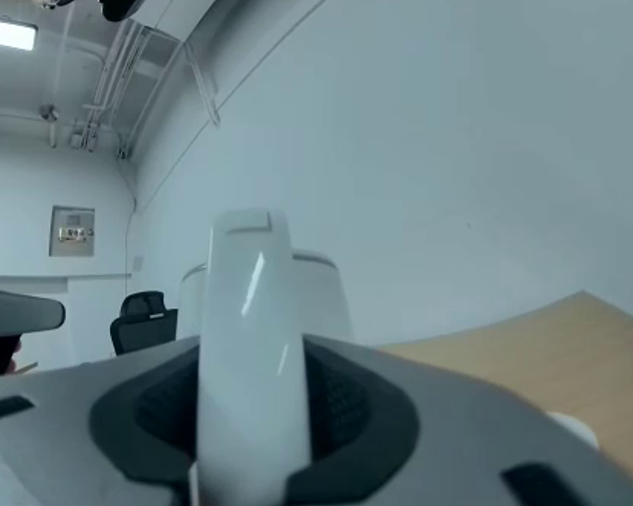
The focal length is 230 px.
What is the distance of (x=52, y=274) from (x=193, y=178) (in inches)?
63.75

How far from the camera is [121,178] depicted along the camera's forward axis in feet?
5.988

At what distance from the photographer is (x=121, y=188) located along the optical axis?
5.946 ft

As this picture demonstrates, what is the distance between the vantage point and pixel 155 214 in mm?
1587

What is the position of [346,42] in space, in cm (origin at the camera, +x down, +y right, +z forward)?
(-76.3, 15.6, 66.9)

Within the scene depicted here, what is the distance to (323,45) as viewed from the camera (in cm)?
71.7

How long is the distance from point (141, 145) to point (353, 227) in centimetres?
242.5

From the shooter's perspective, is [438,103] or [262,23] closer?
[438,103]

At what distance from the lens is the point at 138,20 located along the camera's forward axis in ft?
2.331

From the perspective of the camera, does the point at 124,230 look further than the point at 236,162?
Yes

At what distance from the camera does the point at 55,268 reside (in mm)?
1207

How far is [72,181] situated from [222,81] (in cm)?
188.5

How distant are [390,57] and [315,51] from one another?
328 millimetres

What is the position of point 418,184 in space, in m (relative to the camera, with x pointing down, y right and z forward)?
(-0.181, 0.286, 0.622)

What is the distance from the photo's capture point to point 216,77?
3.761ft

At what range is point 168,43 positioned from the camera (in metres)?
1.181

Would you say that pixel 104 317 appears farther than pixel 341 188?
Yes
